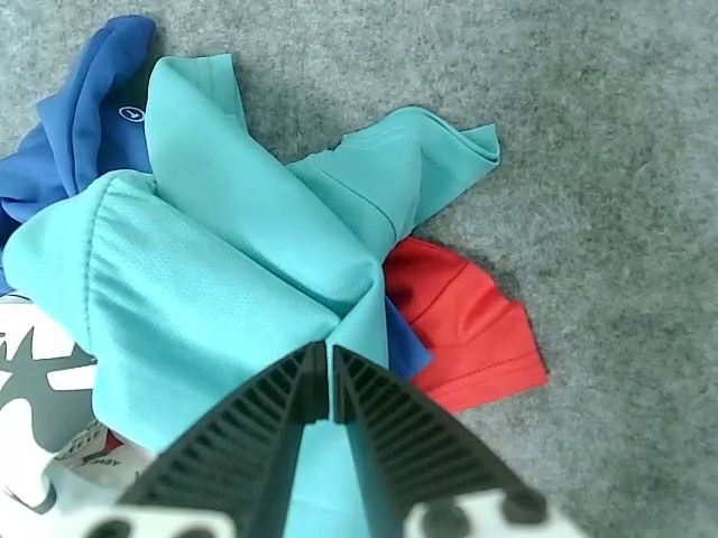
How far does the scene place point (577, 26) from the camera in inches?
9.64

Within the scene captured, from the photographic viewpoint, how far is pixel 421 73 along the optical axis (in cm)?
25.4

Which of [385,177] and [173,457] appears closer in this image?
[173,457]

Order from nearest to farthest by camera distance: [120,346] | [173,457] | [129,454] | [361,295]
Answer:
[173,457]
[120,346]
[361,295]
[129,454]

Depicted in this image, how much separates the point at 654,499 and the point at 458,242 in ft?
0.54

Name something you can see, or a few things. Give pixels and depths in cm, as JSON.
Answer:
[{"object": "teal shirt", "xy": [226, 258], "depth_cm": 16.3}, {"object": "white printed cloth", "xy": [34, 382], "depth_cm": 17.3}, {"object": "red shirt", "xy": [471, 325], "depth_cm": 24.0}, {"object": "blue shirt", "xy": [91, 101], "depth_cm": 22.4}]

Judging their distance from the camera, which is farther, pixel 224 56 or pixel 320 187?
pixel 224 56

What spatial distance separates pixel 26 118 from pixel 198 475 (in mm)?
278

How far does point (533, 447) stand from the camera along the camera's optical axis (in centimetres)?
26.2

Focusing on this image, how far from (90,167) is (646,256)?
26.1 cm

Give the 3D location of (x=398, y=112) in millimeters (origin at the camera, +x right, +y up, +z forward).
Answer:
(21, 78, 249)

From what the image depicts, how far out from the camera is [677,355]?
251 mm

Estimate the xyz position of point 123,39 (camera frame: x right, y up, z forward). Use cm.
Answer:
(-11.0, 10.9, 24.0)

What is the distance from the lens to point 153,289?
6.12 inches

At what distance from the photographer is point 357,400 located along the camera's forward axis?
10.4cm

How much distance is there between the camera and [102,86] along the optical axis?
0.23 metres

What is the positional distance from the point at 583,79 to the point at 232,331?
0.20m

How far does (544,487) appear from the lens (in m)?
0.26
